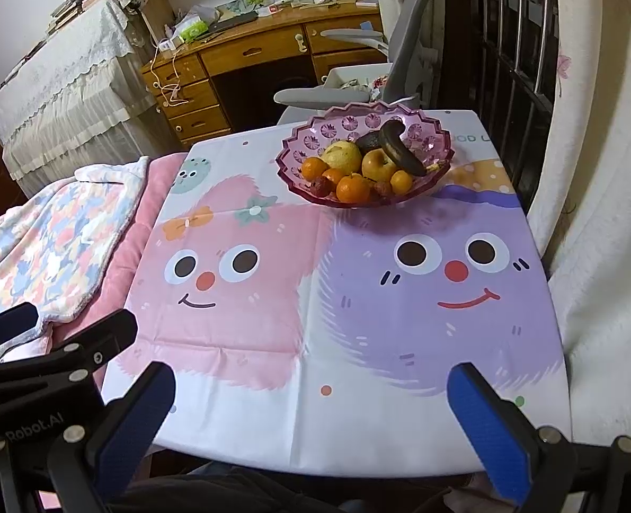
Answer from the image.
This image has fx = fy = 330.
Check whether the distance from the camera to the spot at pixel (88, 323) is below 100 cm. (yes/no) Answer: Yes.
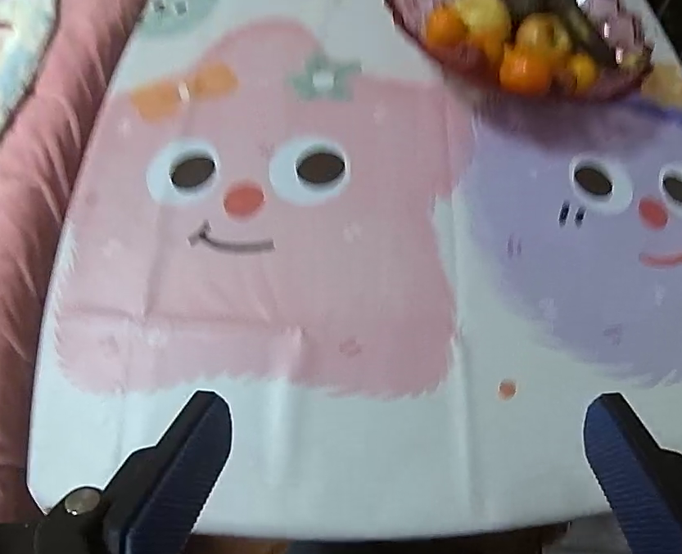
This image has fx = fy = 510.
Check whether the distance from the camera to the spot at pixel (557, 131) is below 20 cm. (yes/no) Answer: No.
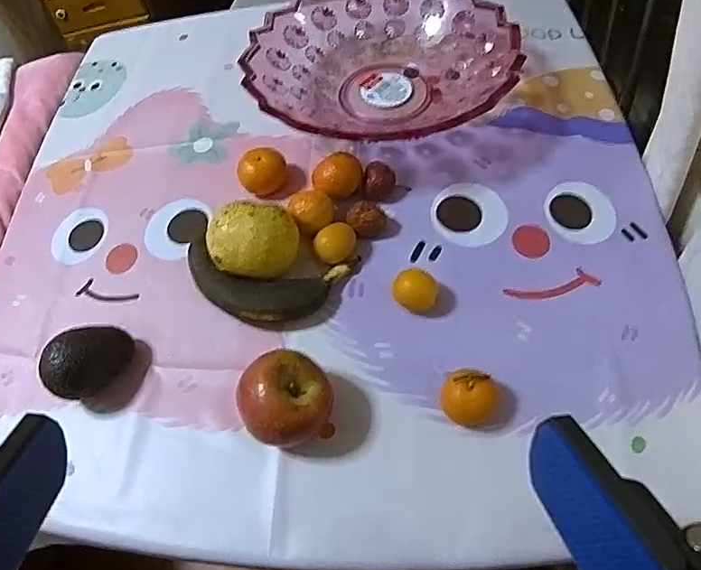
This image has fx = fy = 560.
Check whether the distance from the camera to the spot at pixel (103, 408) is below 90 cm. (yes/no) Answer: Yes.
